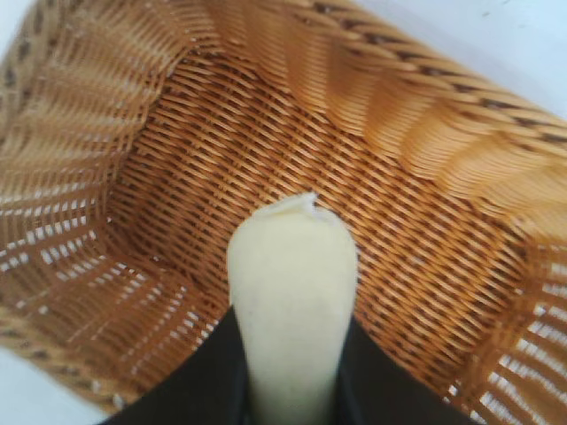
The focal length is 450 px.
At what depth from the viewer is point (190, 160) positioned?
0.831ft

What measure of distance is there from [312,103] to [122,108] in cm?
10.0

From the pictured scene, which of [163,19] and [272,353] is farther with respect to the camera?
[163,19]

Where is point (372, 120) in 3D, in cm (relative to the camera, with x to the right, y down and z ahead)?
(4.2, -3.9, 22.2)

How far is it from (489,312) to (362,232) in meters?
0.078

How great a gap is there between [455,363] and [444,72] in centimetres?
15.9

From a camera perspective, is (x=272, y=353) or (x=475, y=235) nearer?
(x=272, y=353)

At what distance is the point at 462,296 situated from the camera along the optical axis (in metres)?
0.243

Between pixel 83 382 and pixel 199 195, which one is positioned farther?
pixel 199 195

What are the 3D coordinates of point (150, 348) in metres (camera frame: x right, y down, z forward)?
(-0.065, 0.070, 0.217)

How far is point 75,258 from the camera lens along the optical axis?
0.242m

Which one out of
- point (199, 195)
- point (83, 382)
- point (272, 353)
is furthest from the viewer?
point (199, 195)

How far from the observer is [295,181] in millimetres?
249

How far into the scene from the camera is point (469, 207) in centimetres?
24.1

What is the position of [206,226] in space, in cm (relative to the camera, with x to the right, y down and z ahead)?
(-4.5, 1.4, 25.6)

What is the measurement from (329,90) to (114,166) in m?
0.127

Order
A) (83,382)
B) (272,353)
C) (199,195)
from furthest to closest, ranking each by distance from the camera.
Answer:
1. (199,195)
2. (83,382)
3. (272,353)

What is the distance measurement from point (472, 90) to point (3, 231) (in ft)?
0.695

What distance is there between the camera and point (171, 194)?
25.6 centimetres

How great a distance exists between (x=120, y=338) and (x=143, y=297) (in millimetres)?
31

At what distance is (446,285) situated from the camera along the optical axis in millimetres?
243

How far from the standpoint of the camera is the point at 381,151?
0.792ft

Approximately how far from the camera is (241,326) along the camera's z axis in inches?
3.69
